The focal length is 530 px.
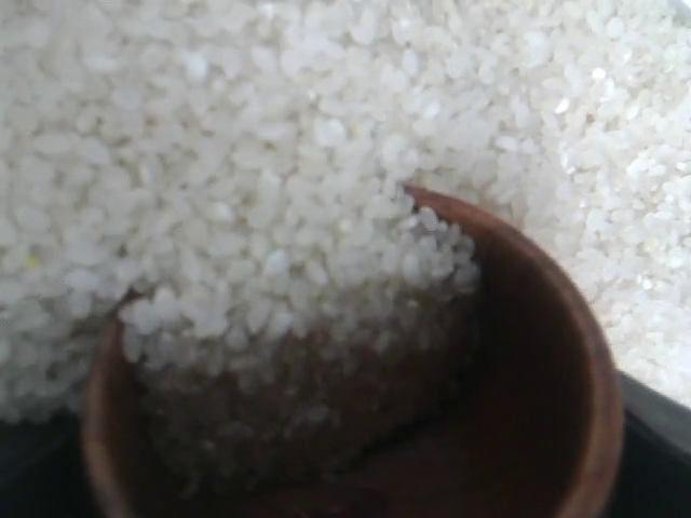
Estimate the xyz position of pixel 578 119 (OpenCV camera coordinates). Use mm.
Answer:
(49, -25, 113)

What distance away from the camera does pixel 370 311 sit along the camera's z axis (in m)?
0.094

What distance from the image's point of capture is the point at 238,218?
0.092 metres

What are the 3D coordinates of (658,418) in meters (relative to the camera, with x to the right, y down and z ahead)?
(0.041, 0.024, 0.070)

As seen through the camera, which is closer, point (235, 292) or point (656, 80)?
point (235, 292)

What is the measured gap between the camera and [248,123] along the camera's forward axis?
0.310ft

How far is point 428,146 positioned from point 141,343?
62mm

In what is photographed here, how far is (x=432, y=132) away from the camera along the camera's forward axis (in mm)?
104

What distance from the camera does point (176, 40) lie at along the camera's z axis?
0.093 metres

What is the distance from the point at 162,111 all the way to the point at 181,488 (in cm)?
6.3

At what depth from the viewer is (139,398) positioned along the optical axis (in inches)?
3.29

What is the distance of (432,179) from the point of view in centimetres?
10.5

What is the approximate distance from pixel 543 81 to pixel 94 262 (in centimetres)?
9.1

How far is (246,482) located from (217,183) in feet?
0.170

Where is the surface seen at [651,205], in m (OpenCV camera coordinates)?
(0.070, -0.007, 0.123)

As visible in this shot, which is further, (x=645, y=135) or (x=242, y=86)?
(x=645, y=135)

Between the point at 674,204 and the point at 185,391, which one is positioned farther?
the point at 674,204

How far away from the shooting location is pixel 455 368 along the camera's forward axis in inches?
4.04

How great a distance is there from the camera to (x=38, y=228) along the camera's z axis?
8.5 centimetres

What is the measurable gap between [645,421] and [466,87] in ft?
0.214

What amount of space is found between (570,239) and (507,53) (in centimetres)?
4.2
